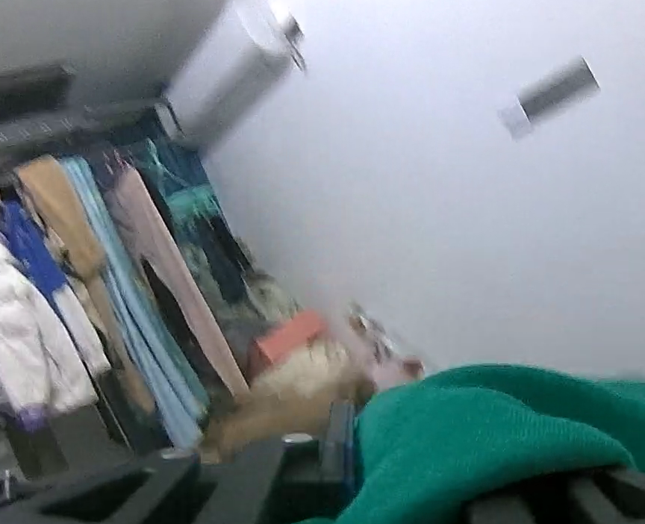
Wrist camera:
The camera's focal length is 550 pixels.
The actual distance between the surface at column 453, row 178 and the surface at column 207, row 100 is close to 46.2 in.
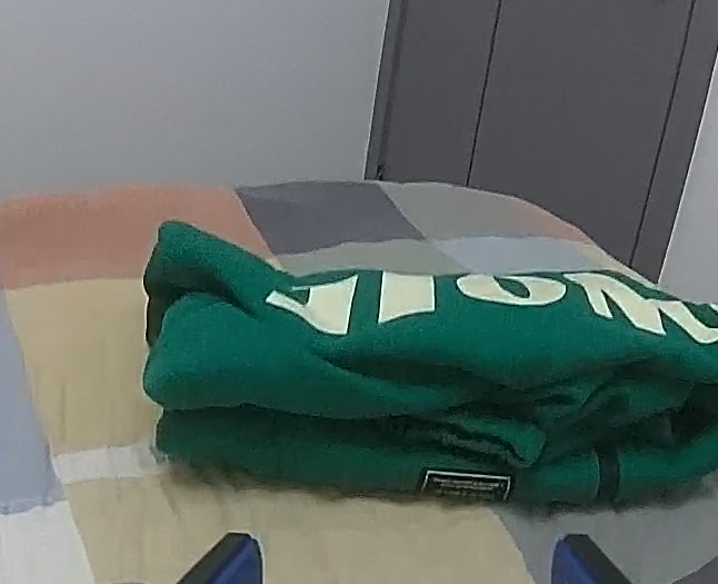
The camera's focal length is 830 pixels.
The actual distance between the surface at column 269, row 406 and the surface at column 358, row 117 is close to 66.3 in.
